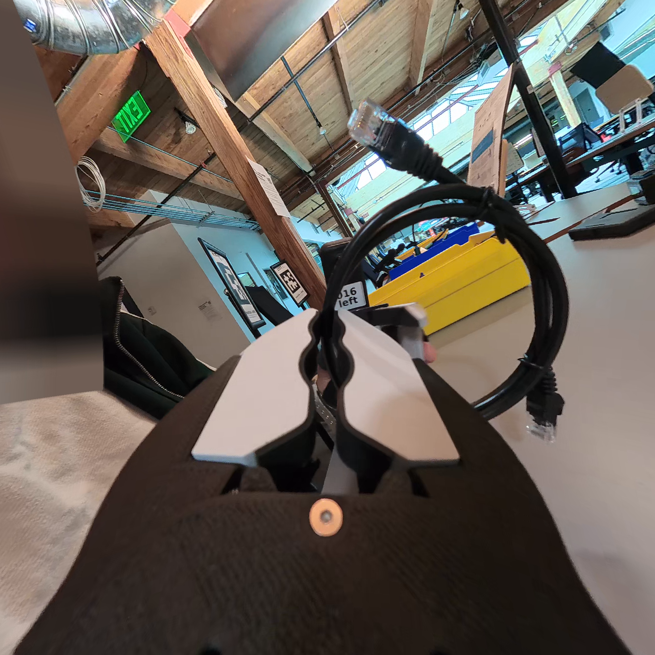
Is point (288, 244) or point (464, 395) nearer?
point (464, 395)

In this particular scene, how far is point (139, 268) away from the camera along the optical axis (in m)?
3.938

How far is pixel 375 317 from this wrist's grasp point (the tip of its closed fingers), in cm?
12.0

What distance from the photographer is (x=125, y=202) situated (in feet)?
10.723

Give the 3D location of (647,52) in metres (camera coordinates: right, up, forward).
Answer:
(4.837, 4.156, 4.156)

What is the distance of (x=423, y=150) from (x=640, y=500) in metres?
0.201

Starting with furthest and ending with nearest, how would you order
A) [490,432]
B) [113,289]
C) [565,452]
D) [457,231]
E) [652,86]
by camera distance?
[652,86] → [457,231] → [113,289] → [565,452] → [490,432]

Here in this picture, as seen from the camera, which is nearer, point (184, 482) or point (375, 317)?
point (184, 482)

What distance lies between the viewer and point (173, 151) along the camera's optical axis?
355.8 cm

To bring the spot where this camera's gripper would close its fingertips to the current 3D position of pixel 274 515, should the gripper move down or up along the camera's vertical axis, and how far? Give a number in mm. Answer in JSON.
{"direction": "down", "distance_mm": 42}

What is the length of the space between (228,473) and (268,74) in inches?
173.05

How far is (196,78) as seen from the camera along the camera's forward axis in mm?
1771

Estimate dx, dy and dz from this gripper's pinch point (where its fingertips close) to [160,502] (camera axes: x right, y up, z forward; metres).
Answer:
(-0.034, -0.042, -0.090)

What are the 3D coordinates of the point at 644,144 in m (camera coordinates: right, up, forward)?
(2.102, 1.211, 1.822)

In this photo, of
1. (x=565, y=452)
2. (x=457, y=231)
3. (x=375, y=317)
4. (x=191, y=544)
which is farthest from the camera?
(x=457, y=231)

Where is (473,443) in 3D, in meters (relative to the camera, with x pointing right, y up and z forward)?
(0.037, -0.029, 0.069)

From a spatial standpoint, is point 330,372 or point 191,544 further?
point 330,372

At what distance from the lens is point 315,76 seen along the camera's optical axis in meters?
3.681

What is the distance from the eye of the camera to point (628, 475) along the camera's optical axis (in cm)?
15.2

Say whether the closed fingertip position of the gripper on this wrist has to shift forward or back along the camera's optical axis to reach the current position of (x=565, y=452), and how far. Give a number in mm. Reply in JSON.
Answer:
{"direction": "forward", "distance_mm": 37}

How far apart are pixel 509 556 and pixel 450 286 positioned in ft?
1.541

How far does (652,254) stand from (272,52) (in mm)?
2439

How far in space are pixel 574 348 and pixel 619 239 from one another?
12.48 inches

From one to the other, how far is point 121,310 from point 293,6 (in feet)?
7.996

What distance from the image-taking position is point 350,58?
374.0cm

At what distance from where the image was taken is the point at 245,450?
0.066 meters

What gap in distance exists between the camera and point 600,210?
0.606 m
